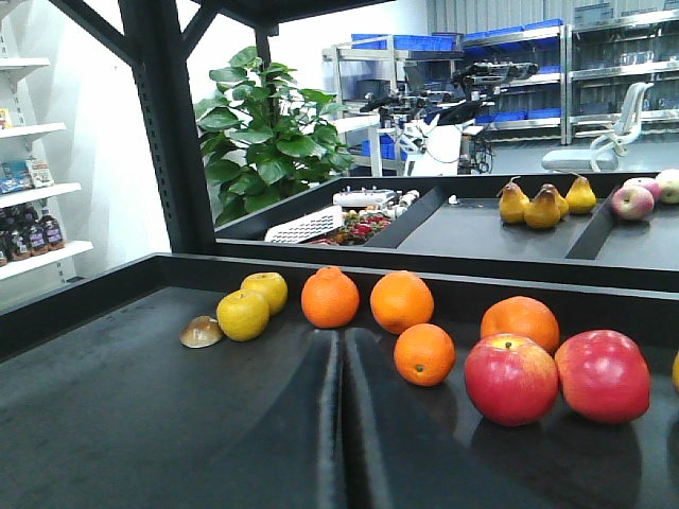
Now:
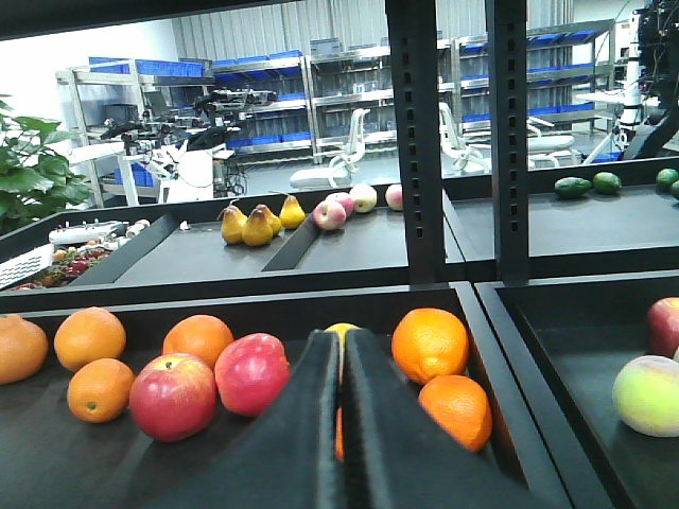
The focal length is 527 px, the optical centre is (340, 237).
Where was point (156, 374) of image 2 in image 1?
[498, 353]
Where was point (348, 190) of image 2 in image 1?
[653, 175]
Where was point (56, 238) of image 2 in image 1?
[340, 200]
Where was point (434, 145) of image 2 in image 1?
out of view
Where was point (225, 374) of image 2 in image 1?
[574, 369]
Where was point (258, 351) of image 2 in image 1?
[612, 351]
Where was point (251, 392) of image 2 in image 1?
[608, 396]
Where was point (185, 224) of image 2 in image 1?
[453, 198]
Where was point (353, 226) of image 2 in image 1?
[661, 218]
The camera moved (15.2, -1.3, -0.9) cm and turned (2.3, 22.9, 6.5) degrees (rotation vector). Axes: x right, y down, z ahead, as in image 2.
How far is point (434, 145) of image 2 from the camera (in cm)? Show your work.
Match in image 1: out of view, so can't triangulate
Estimated depth ≈ 74.5 cm
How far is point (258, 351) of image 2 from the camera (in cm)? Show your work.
Match in image 1: (612, 351)
Lens distortion: small
Corrected for the turn = (612, 351) rotated by (-2.3, -22.9, -6.5) degrees = (393, 342)
Parallax in x = 393 - 258 = 135 px
Pixels from centre = 393 - 340 = 53 px
Depth = (focal length · move right - pixels from centre · move ahead) / parallax = (527 · 15.2 - 53 · (-0.9)) / 135 = (8010.4 - (-47.7)) / 135 = 8058.1 / 135 = 59.7 cm
